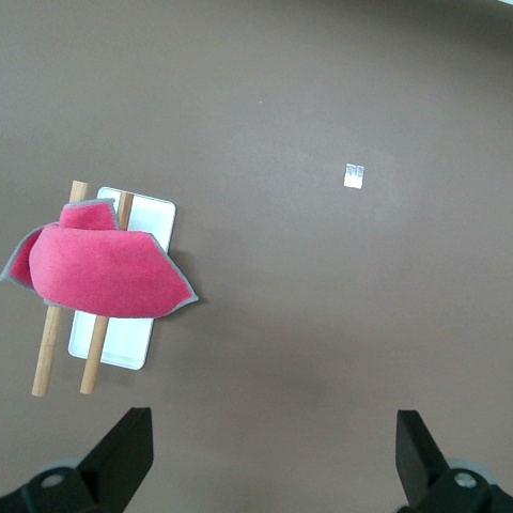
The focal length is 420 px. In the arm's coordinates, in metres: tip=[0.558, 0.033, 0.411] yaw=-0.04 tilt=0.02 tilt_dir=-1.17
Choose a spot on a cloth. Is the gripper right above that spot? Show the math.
Cloth: at (89, 266)
Spot straight below the gripper: (293, 274)
Offset right in the image ≈ -0.211 m
Offset up in the image ≈ 0.034 m
Image right, in the arm's axes = (cos(yaw), sin(yaw)) = (cos(-0.04), sin(-0.04)) = (0.999, -0.040)
Image up, in the arm's axes = (-sin(yaw), cos(yaw)) = (0.040, 0.999)
Move = offset right * image right + offset up * image up = -0.211 * (0.999, -0.040) + 0.034 * (0.040, 0.999) = (-0.209, 0.042) m
Goal = tip + move = (0.558, 0.033) + (-0.209, 0.042) = (0.349, 0.075) m
Length of the move = sqrt((-0.209)^2 + 0.042^2) = 0.213 m
Lined up (within 0.02 m)? 0.213 >= 0.02, so no
